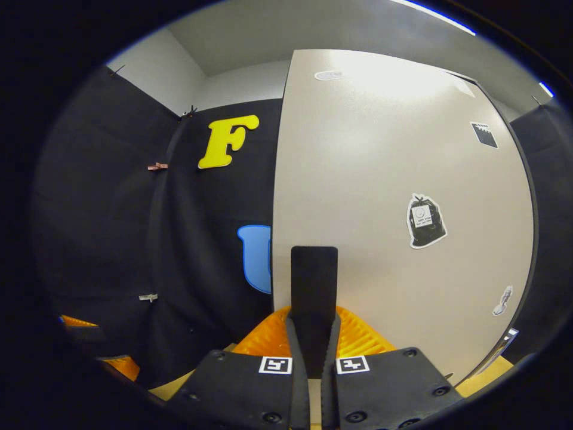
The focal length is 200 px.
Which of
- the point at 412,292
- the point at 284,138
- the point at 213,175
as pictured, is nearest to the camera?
the point at 412,292

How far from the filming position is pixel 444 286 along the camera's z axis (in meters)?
0.126

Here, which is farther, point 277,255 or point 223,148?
point 223,148

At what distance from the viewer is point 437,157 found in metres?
0.144

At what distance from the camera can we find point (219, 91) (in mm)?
1026

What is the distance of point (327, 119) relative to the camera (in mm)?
180

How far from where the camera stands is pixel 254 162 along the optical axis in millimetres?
771

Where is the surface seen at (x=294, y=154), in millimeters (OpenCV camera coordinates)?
(7, -67, 179)

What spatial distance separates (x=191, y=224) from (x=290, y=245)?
2.275ft

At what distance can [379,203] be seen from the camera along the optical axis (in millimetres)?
157

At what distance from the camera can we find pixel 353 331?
9.0 centimetres

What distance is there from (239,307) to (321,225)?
643 millimetres

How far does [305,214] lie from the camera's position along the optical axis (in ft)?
0.549

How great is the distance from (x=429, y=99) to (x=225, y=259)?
2.488 ft

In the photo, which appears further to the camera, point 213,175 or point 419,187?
point 213,175

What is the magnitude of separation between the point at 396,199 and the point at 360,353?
5.70 inches

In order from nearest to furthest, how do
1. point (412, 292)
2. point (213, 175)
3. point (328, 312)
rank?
1. point (328, 312)
2. point (412, 292)
3. point (213, 175)

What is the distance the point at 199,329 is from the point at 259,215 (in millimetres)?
649

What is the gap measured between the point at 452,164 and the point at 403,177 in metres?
0.068

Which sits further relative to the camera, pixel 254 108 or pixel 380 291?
pixel 254 108

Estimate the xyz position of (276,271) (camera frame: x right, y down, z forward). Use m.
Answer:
(-0.010, 0.055, 0.157)

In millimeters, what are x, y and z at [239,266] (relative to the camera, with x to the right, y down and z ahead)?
(-178, 211, 664)

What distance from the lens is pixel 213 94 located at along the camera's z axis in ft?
3.371
